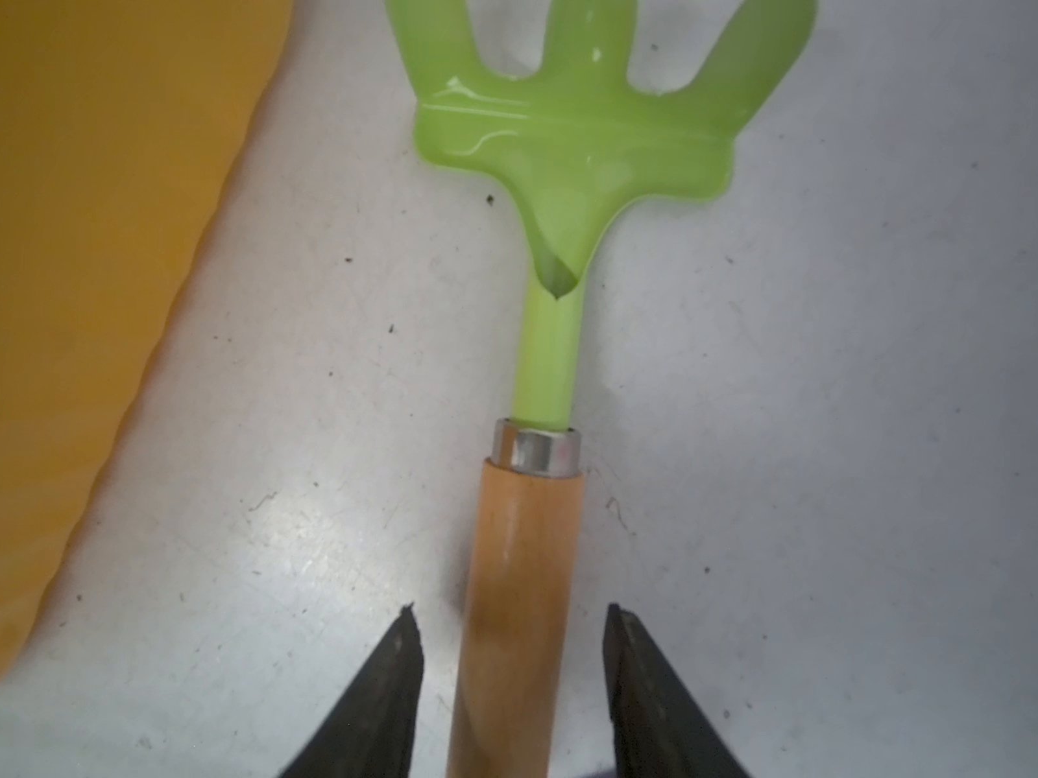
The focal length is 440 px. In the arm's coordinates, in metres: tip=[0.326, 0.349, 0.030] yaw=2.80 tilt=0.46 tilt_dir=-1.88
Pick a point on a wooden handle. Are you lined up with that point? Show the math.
Wooden handle: at (530, 509)
Spot straight below the gripper: (519, 637)
Gap right in the image ≈ 0.003 m
Gap up in the image ≈ 0.029 m
Image right, in the arm's axes = (cos(yaw), sin(yaw)) = (cos(2.80), sin(2.80)) = (-0.942, 0.335)
Image up, in the arm's axes = (-sin(yaw), cos(yaw)) = (-0.335, -0.942)
Move = gap right × image right + gap up × image up = 0.003 × (-0.942, 0.335) + 0.029 × (-0.335, -0.942) = (-0.013, -0.026) m
Goal = tip + move = (0.326, 0.349) + (-0.013, -0.026) = (0.313, 0.323) m
Length of the move = √((-0.013)² + (-0.026)²) = 0.029 m
Lined up (within 0.02 m)? 0.029 ≥ 0.02, so no
